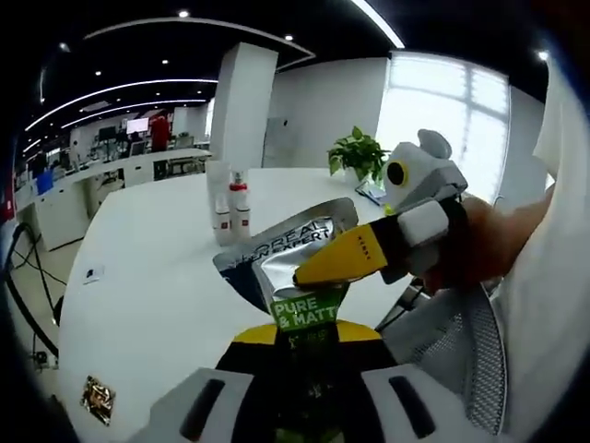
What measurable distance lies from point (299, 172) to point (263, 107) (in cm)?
189.7

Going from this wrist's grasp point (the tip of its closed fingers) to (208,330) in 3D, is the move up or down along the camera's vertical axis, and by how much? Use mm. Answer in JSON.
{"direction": "down", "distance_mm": 86}

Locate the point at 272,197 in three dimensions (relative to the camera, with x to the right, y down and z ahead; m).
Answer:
(-0.128, -0.149, 0.770)

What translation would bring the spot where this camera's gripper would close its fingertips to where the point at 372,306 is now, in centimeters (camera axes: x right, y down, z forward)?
(12.5, 8.0, 19.2)

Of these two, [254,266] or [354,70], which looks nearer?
[254,266]

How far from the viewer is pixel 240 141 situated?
2507 mm

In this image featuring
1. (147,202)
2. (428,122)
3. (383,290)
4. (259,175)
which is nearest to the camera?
(383,290)

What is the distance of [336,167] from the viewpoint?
49.26 inches

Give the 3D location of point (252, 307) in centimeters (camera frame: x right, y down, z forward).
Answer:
(-8.2, 11.5, 28.3)

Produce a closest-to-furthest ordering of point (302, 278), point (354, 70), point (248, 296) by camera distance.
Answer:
point (302, 278) → point (248, 296) → point (354, 70)

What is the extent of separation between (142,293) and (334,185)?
106.7 cm

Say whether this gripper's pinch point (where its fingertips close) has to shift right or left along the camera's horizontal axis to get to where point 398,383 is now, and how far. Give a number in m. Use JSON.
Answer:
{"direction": "right", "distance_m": 0.037}

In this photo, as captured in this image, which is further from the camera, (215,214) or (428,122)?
(428,122)

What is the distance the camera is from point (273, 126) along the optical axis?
331.4 centimetres

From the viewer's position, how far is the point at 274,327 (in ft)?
0.32

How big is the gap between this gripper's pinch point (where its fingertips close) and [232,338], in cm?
16.7

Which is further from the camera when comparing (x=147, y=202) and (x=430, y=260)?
(x=147, y=202)

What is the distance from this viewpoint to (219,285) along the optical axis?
310mm

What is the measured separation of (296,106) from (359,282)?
3.45 m

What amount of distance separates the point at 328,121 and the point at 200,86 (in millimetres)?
4258

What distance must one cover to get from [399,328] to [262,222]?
44.1cm

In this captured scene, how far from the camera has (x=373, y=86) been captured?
2002 millimetres

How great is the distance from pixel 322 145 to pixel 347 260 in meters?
3.05

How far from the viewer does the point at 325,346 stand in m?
0.09

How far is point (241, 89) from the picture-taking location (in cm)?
207.8

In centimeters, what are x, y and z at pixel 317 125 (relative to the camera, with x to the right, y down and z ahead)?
(21.2, -172.6, 274.6)

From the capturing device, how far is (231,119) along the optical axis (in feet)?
7.37
